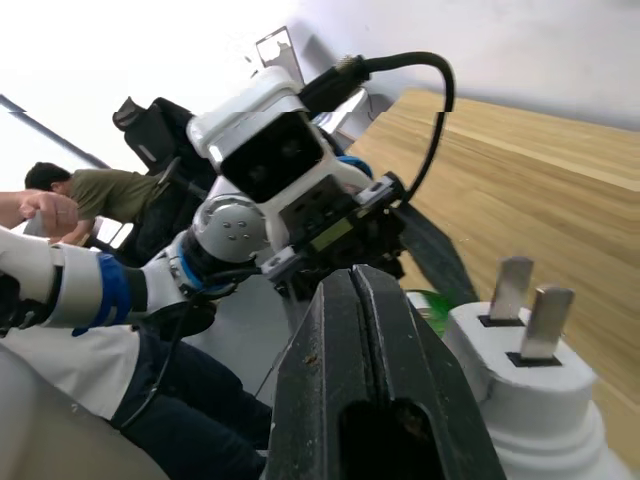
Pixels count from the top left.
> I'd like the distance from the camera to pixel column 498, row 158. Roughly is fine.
48 centimetres
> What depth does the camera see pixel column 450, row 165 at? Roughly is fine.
53 centimetres
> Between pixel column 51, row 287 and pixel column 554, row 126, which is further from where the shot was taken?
pixel column 554, row 126
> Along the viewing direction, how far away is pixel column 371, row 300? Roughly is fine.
8 centimetres
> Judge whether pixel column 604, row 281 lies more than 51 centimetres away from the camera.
no
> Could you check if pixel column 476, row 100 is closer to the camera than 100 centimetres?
yes
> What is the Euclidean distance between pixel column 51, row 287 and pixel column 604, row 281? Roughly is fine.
44 centimetres
